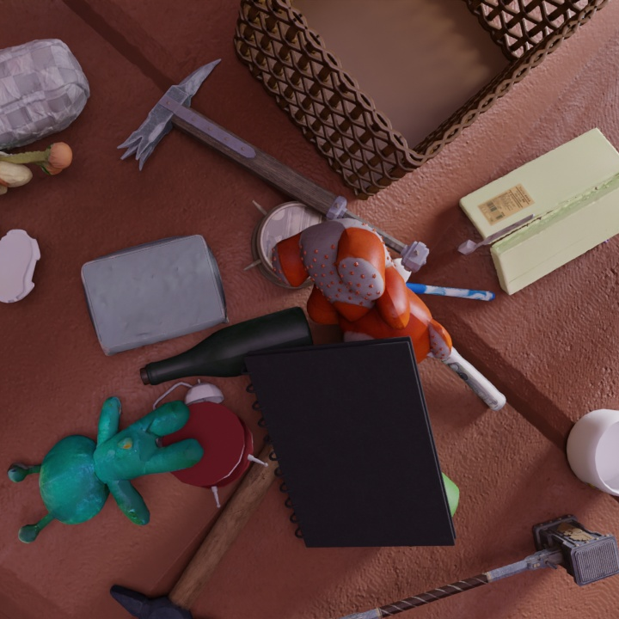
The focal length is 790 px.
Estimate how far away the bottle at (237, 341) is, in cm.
80.8
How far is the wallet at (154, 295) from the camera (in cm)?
79.3
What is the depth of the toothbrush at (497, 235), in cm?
80.9
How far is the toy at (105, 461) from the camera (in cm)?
75.8
